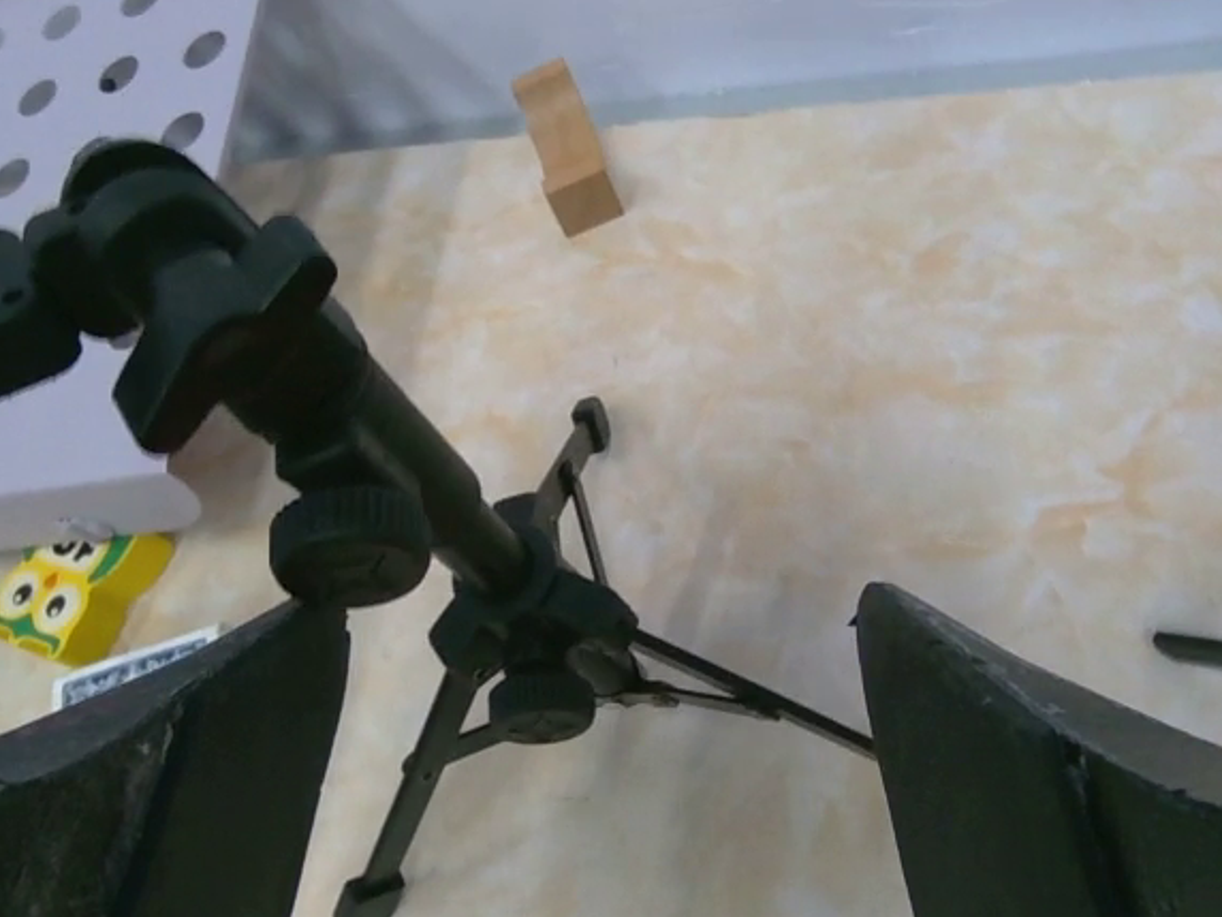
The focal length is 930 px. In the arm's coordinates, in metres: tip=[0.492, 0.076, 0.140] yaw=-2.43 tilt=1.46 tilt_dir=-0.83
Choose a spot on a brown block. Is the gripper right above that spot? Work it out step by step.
Brown block: pixel (580, 193)
Where the gripper would land: (742, 795)
Error right in the image ≈ -0.042 m
Error up in the image ≈ 0.221 m
Image right, in the arm's axes = (cos(yaw), sin(yaw)) = (cos(-2.43), sin(-2.43)) = (-0.757, -0.653)
Image up, in the arm's axes = (-sin(yaw), cos(yaw)) = (0.653, -0.757)
Move = error right * image right + error up * image up = -0.042 * (-0.757, -0.653) + 0.221 * (0.653, -0.757) = (0.176, -0.140) m
Target = tip + move = (0.492, 0.076) + (0.176, -0.140) = (0.668, -0.064) m
Distance to move = sqrt(0.176^2 + (-0.140)^2) = 0.225 m
Lined up (within 0.02 m)? 0.225 >= 0.02, so no
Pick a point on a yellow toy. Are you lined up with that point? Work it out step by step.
Yellow toy: pixel (58, 605)
Where the gripper would land: (742, 795)
Error right in the image ≈ -0.239 m
Error up in the image ≈ 0.079 m
Image right, in the arm's axes = (cos(yaw), sin(yaw)) = (cos(-2.43), sin(-2.43)) = (-0.757, -0.653)
Image up, in the arm's axes = (-sin(yaw), cos(yaw)) = (0.653, -0.757)
Move = error right * image right + error up * image up = -0.239 * (-0.757, -0.653) + 0.079 * (0.653, -0.757) = (0.233, 0.096) m
Target = tip + move = (0.492, 0.076) + (0.233, 0.096) = (0.725, 0.172) m
Distance to move = sqrt(0.233^2 + 0.096^2) = 0.252 m
Lined up (within 0.02 m)? 0.252 >= 0.02, so no
